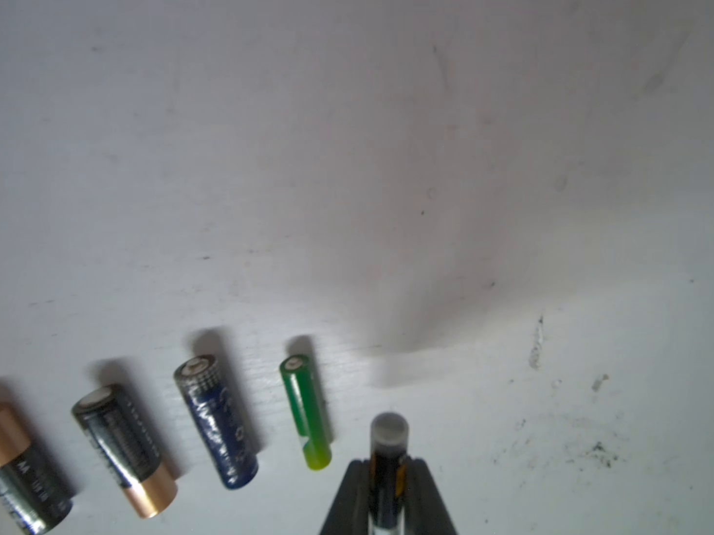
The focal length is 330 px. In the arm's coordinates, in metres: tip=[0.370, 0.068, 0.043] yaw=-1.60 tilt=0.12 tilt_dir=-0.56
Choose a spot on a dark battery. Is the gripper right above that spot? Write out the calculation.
Dark battery: at (387, 474)
Where the gripper would land: (383, 476)
Error right in the image ≈ 0.001 m
Error up in the image ≈ 0.010 m
Image right, in the arm's axes = (cos(yaw), sin(yaw)) = (cos(-1.60), sin(-1.60)) = (-0.029, -1.000)
Image up, in the arm's axes = (-sin(yaw), cos(yaw)) = (1.000, -0.029)
Move = error right × image right + error up × image up = 0.001 × (-0.029, -1.000) + 0.010 × (1.000, -0.029) = (0.010, -0.001) m
Target = tip + move = (0.370, 0.068) + (0.010, -0.001) = (0.380, 0.067) m
Distance to move = √(0.010² + (-0.001)²) = 0.010 m
Lined up (within 0.02 m)? 0.010 < 0.02, so yes
